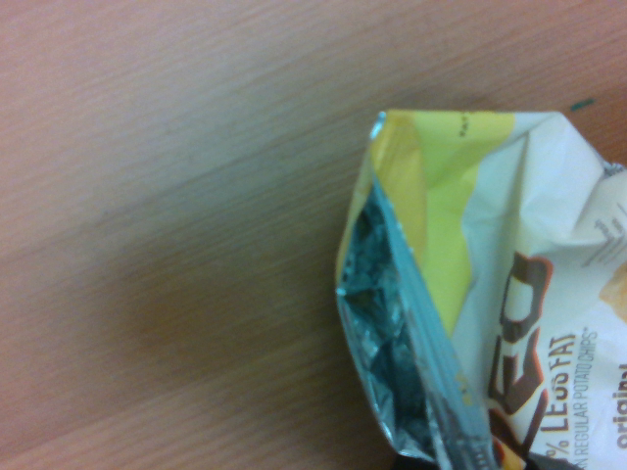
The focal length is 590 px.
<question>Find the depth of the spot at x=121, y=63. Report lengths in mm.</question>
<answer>Its depth is about 107 mm.</answer>
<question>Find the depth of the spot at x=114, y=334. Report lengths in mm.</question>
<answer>Its depth is about 114 mm.</answer>
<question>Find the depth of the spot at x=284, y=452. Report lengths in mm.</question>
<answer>Its depth is about 121 mm.</answer>
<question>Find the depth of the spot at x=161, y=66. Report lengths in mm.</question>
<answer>Its depth is about 107 mm.</answer>
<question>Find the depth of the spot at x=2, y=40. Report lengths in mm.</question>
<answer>Its depth is about 105 mm.</answer>
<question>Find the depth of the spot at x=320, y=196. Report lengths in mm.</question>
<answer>Its depth is about 113 mm.</answer>
